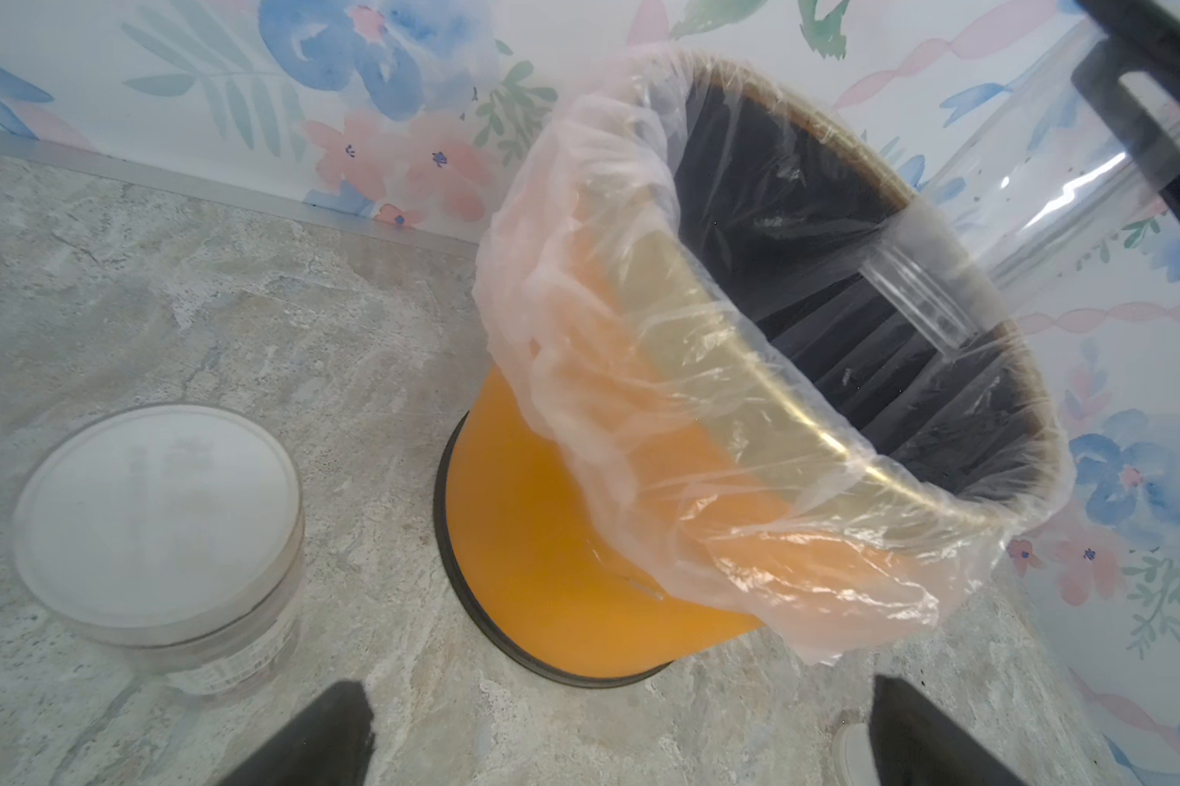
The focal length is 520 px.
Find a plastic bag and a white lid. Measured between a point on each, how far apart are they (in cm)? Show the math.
Plastic bag: at (817, 471), depth ≈ 14.2 cm
White lid: at (159, 507), depth ≈ 14.6 cm
Gap across the image ≈ 18.3 cm
Depth gap = 14.6 - 14.2 = 0.4 cm
Total distance = sqrt(gap across the image^2 + depth gap^2) = sqrt(18.3^2 + 0.4^2) = 18.3 cm
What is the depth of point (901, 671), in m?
0.474
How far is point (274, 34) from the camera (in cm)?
34.3
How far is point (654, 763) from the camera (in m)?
0.335
